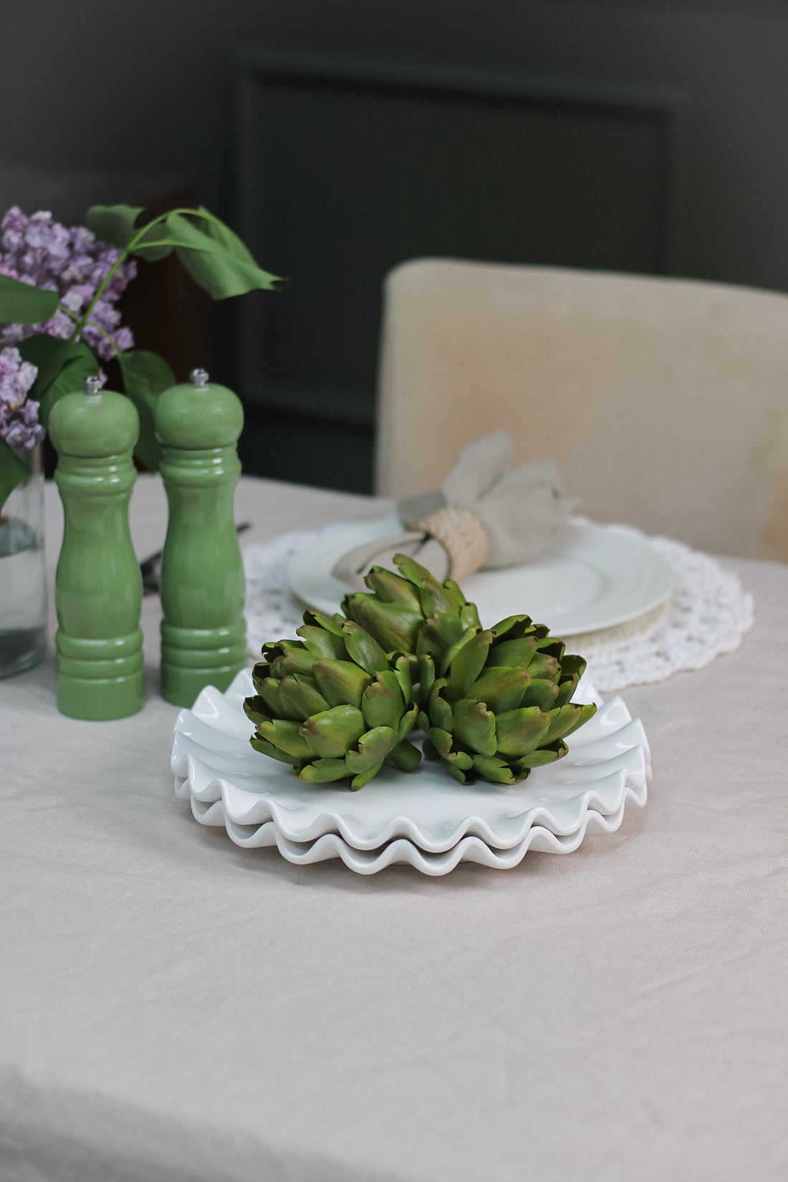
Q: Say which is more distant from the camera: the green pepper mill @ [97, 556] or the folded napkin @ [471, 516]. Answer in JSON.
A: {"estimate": "folded napkin"}
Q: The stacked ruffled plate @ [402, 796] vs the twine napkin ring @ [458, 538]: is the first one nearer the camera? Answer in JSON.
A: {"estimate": true}
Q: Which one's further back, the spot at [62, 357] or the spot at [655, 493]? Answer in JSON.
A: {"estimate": "spot at [655, 493]"}
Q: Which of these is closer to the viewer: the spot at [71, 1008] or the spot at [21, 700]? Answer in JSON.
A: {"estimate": "spot at [71, 1008]"}
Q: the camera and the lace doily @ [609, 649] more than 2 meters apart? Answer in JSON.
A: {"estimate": false}
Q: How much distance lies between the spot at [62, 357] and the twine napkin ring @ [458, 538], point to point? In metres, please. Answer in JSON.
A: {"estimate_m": 0.3}
